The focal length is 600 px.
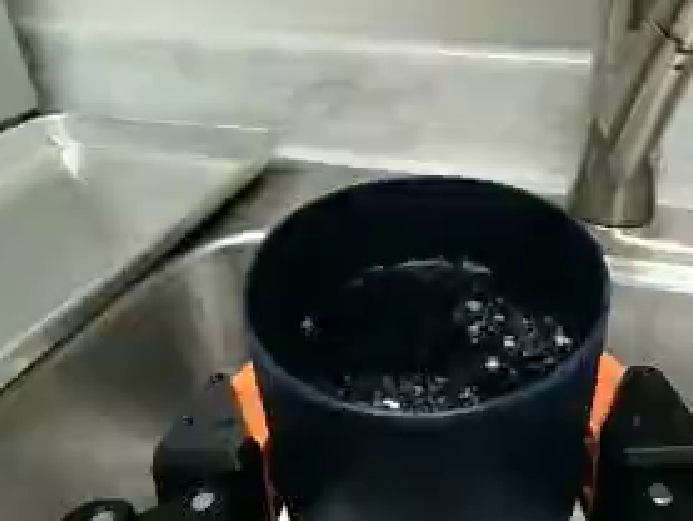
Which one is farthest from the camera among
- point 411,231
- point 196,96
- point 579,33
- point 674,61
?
point 196,96

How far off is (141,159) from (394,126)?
21.6 cm

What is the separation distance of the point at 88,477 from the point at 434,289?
28.8 centimetres

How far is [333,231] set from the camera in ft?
0.47

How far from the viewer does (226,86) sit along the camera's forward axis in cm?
51.7

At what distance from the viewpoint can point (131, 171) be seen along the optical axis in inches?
20.01

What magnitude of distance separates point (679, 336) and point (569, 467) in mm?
279

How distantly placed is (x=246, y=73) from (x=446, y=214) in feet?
1.32

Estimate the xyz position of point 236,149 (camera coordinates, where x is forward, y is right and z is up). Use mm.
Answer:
(500, -88, 91)

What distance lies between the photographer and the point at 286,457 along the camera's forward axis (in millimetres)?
112

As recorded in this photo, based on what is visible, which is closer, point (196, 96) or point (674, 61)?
point (674, 61)

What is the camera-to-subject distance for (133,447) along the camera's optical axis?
38.7 centimetres

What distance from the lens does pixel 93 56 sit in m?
0.55

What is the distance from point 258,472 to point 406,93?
1.225 ft

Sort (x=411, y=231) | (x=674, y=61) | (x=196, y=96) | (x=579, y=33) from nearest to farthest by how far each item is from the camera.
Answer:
1. (x=411, y=231)
2. (x=674, y=61)
3. (x=579, y=33)
4. (x=196, y=96)

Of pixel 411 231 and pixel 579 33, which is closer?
pixel 411 231

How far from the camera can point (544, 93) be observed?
42.3 cm

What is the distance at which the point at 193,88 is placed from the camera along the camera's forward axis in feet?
1.74

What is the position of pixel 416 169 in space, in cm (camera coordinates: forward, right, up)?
(48.4, 5.8, 7.5)

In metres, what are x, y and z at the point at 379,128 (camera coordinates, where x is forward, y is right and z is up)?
(0.483, 0.027, 0.107)

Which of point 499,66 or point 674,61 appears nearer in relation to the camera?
point 674,61

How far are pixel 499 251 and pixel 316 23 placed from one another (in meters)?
0.40

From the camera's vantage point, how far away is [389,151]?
489mm
